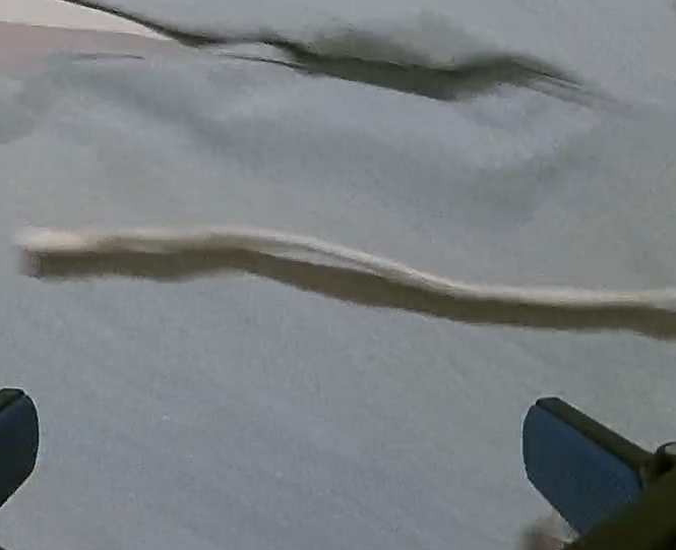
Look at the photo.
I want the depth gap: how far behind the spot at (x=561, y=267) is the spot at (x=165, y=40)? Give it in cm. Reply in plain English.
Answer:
Estimated 9.4cm.
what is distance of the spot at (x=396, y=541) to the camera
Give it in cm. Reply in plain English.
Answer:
Maybe 18.1cm.
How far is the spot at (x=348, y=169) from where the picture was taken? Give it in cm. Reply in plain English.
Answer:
It's roughly 26.5cm from the lens.
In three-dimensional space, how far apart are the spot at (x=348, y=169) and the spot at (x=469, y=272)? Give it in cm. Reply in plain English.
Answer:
My estimate is 6.0cm.
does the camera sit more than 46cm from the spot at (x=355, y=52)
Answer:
No.
